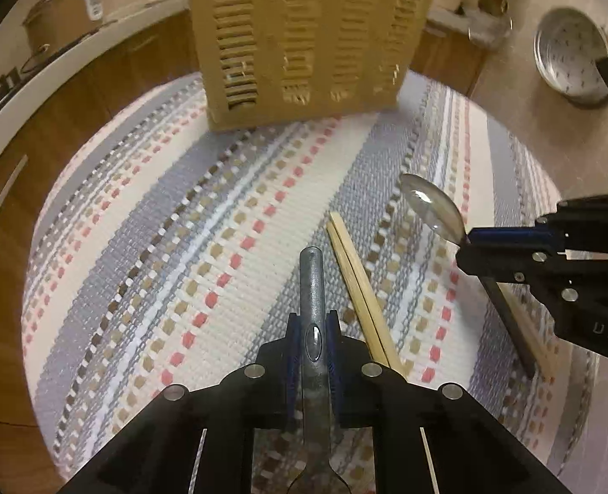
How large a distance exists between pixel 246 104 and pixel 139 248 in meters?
0.135

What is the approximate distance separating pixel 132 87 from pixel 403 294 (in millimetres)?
700

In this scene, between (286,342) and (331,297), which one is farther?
(331,297)

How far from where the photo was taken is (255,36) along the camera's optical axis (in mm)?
132

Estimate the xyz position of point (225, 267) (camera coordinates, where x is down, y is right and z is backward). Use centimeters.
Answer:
(1.2, -4.6, -14.6)

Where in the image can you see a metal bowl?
(573, 55)

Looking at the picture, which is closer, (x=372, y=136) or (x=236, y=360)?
(x=236, y=360)

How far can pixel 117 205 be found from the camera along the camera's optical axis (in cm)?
16.4

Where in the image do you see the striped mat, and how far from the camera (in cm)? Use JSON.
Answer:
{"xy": [188, 239], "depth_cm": 15.3}

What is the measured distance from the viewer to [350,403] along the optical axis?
68 millimetres

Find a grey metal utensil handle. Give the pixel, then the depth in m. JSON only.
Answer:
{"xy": [313, 282], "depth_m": 0.137}

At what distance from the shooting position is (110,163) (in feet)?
0.608

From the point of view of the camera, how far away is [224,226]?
0.519 ft

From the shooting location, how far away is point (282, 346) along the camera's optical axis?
96 mm

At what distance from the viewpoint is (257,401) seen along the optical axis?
0.221ft

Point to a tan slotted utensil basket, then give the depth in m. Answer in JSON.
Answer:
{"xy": [310, 48], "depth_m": 0.151}

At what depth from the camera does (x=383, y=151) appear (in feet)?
0.653

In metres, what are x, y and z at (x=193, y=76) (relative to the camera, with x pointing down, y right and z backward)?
(-0.218, -0.143, -0.259)

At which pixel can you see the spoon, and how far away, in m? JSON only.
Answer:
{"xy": [431, 210], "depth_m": 0.128}

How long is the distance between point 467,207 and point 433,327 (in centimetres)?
10.6

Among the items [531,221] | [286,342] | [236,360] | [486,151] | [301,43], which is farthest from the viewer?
[486,151]

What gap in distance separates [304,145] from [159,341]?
17.2cm
